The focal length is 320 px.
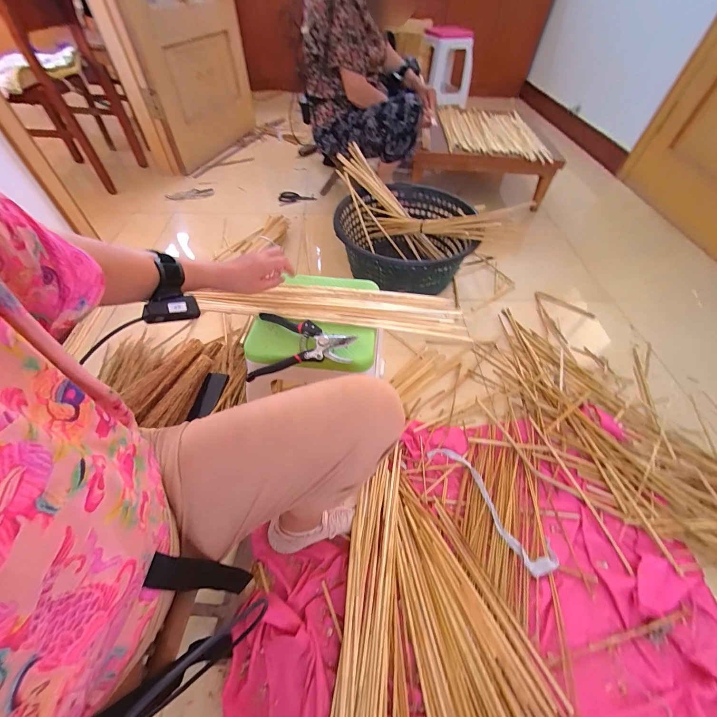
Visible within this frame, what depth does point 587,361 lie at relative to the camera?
3.229 ft

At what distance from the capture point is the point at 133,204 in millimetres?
1628

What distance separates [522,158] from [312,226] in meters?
0.946

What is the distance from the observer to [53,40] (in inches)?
58.48

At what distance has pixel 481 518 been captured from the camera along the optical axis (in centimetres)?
69.1

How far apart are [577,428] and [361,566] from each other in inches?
24.81

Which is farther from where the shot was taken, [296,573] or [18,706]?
[296,573]

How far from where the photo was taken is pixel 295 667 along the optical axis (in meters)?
0.540

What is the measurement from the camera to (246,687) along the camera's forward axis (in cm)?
52.8

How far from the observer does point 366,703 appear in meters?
0.509

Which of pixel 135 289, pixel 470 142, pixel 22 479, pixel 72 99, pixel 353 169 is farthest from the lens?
pixel 72 99

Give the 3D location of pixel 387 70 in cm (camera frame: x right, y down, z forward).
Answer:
(13.4, -132.0, 145.0)

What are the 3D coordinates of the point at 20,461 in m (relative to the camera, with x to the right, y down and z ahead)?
(-0.193, 0.059, 0.180)

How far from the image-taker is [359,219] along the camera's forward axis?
122.6cm

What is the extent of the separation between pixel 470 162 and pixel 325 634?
170.2 centimetres

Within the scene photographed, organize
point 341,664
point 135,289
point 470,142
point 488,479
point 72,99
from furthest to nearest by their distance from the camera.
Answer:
point 72,99 → point 470,142 → point 488,479 → point 341,664 → point 135,289

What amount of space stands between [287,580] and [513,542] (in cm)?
46.1

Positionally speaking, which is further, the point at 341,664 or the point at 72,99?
the point at 72,99

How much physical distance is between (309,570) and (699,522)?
33.17 inches

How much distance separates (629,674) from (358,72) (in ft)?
6.052

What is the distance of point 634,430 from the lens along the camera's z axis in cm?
81.6

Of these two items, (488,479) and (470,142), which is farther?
(470,142)

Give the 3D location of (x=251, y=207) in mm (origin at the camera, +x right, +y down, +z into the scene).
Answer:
(-540, -763, 1597)
